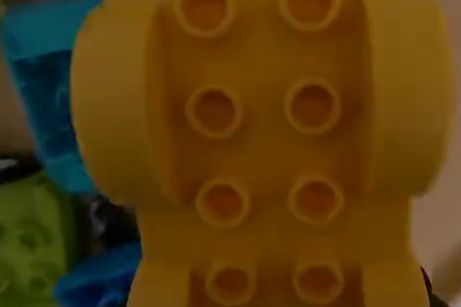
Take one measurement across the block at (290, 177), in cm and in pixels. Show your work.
Physical span ≈ 5.4 cm
Edges: (93, 177), (435, 177)
Span in the image = 435 − 93 = 342 px
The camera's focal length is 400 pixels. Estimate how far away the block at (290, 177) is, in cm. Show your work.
Depth = focal length × physical span ÷ span in the image = 400 × 5.4 ÷ 342 = 6.3 cm
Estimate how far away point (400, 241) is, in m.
0.072
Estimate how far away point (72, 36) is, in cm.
11.0
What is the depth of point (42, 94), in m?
0.115
